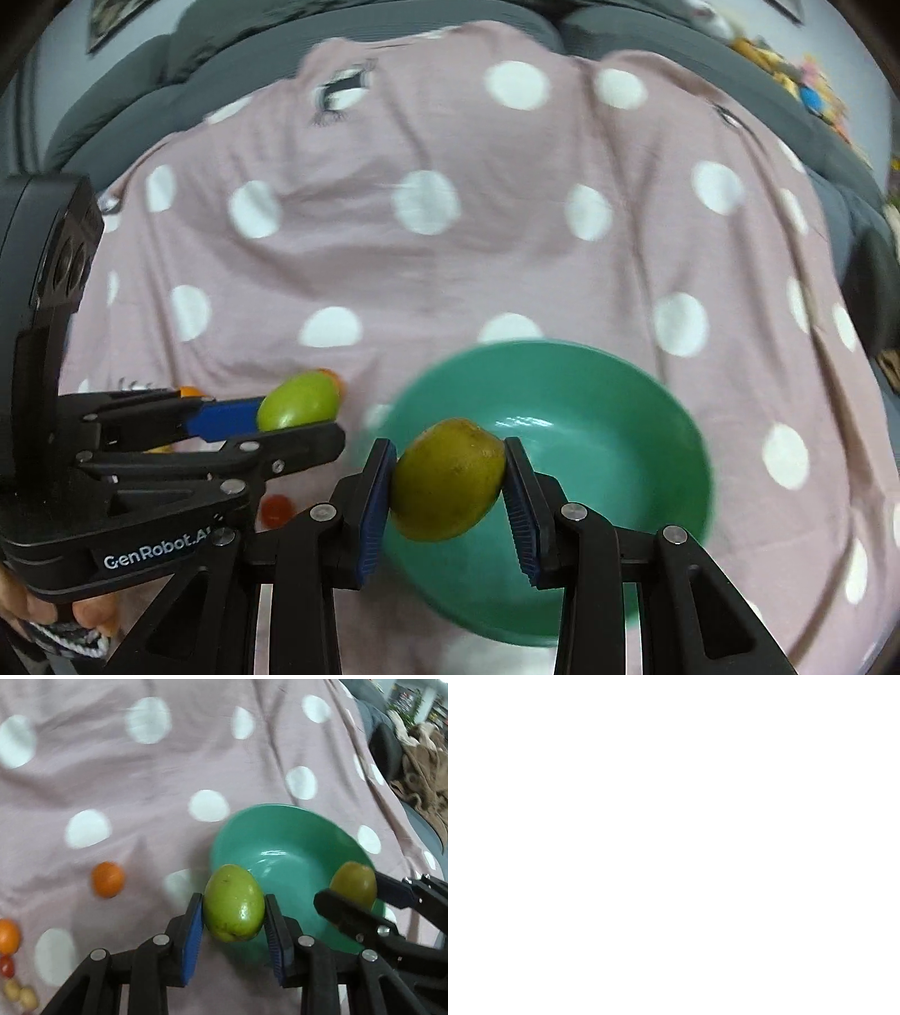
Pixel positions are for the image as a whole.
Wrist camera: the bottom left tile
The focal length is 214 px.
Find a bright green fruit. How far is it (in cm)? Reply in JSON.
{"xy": [234, 903], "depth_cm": 9.7}
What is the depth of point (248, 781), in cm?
39.2
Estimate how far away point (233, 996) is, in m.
0.152
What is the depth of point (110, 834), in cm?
25.5
